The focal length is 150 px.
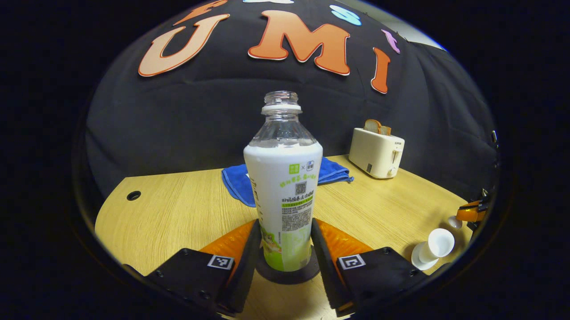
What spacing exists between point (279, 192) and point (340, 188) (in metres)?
0.342

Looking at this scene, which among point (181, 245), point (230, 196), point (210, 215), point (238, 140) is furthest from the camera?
point (238, 140)

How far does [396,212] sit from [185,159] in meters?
0.652

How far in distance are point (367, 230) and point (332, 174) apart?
23.7 cm

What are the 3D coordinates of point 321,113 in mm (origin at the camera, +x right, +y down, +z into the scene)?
(142, -215, 498)

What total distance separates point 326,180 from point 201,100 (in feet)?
1.503

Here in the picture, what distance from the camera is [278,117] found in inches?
4.01

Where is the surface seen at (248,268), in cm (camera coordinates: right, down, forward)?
(-2.5, 8.2, 6.9)

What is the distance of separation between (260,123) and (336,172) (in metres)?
0.302

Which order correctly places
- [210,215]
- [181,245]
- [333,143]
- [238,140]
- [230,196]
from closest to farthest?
[181,245], [210,215], [230,196], [238,140], [333,143]

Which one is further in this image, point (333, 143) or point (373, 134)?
point (333, 143)

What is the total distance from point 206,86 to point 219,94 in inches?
2.06

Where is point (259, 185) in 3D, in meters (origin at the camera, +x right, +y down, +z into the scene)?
(-0.018, 0.019, 0.101)

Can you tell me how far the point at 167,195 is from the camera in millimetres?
277

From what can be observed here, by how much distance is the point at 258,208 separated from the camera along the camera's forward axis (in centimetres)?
11.6

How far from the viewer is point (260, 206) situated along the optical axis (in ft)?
0.362

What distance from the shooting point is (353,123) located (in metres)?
0.583

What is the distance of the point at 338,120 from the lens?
544 millimetres

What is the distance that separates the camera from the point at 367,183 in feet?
1.382

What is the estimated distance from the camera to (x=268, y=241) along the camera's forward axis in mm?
121

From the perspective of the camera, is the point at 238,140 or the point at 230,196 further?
the point at 238,140

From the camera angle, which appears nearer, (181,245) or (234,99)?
(181,245)

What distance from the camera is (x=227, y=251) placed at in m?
0.081
